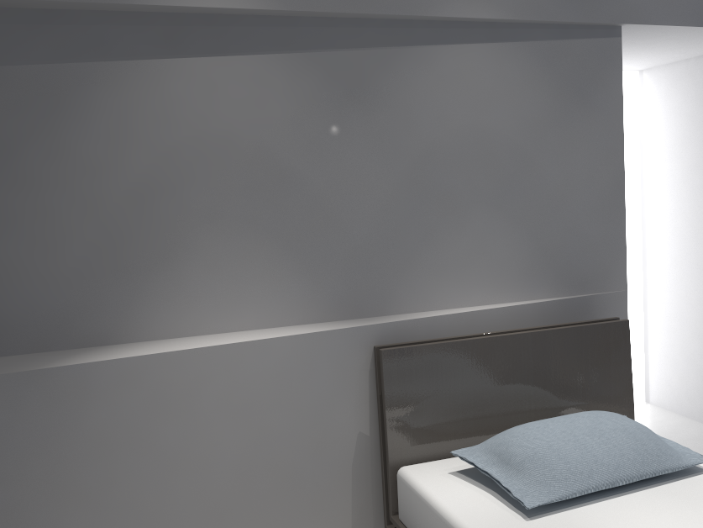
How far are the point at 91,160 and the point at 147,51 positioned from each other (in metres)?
0.41

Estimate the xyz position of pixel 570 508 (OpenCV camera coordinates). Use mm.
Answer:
(639, 711, 2172)

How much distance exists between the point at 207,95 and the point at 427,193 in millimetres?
884

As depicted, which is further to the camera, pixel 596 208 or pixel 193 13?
pixel 596 208

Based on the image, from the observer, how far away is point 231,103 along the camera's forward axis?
2.58 m

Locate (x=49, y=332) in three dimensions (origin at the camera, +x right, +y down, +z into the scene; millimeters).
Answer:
(-986, 223, 2463)

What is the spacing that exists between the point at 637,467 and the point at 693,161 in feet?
7.55

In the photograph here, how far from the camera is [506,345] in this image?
8.94ft

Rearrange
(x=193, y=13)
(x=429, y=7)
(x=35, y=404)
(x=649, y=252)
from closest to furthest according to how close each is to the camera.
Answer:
(x=35, y=404)
(x=193, y=13)
(x=429, y=7)
(x=649, y=252)

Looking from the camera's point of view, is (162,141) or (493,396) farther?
(493,396)

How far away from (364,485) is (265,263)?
87cm

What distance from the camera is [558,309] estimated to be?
299 centimetres

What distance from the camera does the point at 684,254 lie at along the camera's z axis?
4.12 meters

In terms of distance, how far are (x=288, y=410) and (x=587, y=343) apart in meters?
1.17

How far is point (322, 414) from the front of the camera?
2.59 m

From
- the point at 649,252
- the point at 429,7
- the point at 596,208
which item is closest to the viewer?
the point at 429,7

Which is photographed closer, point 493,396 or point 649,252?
point 493,396

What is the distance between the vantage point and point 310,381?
2569mm

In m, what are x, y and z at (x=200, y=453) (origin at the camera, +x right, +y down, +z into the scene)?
(-0.49, 0.61, 2.43)

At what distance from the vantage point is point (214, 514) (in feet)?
8.09

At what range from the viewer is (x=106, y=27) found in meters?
2.44

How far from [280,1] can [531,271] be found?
141cm

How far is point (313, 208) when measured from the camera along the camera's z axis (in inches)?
106
